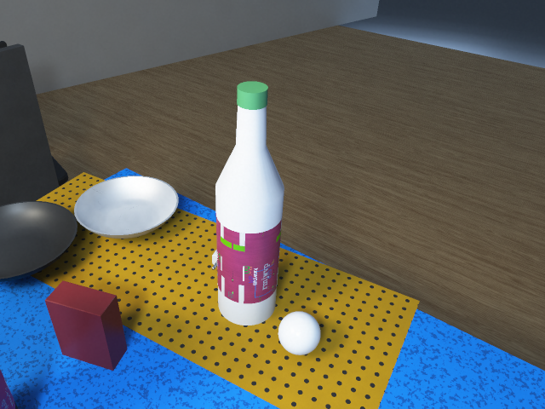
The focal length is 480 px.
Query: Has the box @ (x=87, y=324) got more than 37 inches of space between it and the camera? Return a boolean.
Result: false
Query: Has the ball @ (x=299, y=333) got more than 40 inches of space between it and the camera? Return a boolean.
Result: false
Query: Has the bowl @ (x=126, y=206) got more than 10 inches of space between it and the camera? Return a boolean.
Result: true
